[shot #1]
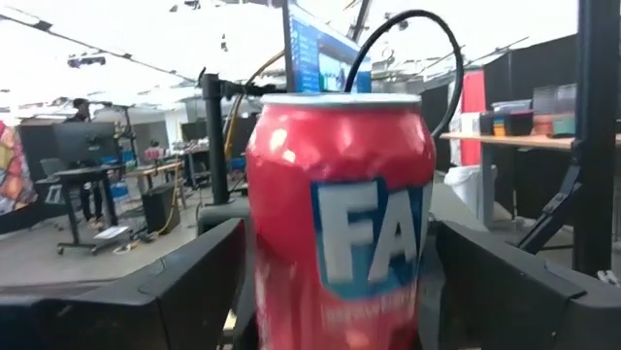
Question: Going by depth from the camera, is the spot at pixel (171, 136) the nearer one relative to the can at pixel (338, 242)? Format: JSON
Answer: {"value": false}

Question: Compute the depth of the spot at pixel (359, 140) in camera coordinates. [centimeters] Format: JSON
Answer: {"value_cm": 8}

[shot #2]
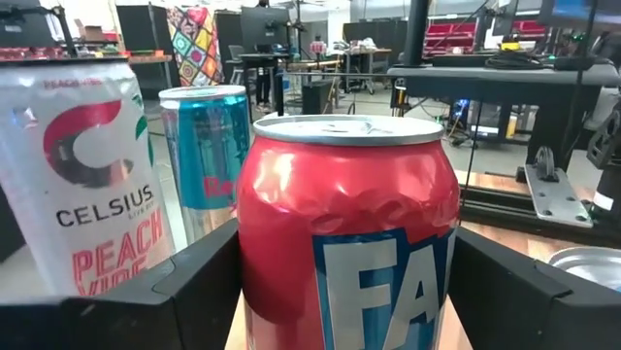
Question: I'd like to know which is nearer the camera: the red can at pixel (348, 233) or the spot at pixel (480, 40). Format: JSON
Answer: {"value": "red can at pixel (348, 233)"}

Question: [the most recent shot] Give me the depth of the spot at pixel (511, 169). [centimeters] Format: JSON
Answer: {"value_cm": 265}

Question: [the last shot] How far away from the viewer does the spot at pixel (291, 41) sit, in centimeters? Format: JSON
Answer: {"value_cm": 398}

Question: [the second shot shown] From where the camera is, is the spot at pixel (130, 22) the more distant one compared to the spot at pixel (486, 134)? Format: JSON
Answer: {"value": true}

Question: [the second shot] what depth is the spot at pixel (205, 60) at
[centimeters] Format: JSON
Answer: {"value_cm": 539}

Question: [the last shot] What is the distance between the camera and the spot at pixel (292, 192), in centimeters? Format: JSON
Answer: {"value_cm": 7}

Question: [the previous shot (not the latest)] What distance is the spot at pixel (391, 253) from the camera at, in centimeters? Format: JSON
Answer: {"value_cm": 9}

